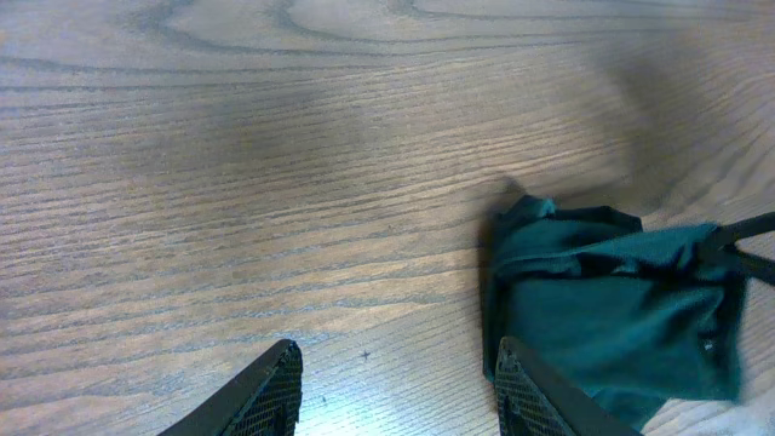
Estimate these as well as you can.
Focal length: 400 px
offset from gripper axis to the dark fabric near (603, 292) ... right by 153mm, down by 99mm
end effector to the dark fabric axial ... 159mm
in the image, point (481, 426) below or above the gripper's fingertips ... below
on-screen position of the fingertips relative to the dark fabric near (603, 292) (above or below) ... below
